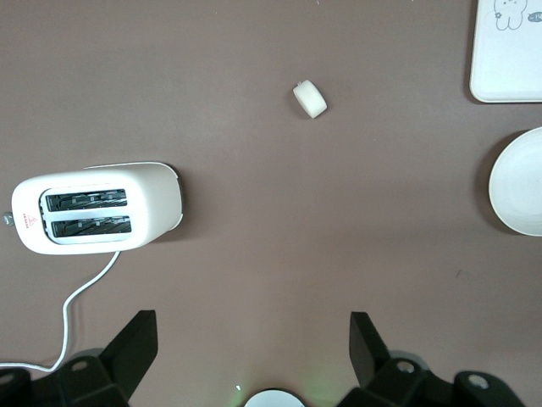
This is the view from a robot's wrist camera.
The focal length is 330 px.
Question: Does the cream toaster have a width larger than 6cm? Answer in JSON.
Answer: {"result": true}

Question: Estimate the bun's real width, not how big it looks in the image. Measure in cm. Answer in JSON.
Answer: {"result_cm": 3.9}

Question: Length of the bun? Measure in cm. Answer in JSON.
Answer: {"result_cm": 6.7}

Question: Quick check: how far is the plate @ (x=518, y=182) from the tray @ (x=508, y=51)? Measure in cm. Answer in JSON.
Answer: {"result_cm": 23.3}

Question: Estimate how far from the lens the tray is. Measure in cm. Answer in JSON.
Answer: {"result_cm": 56.7}

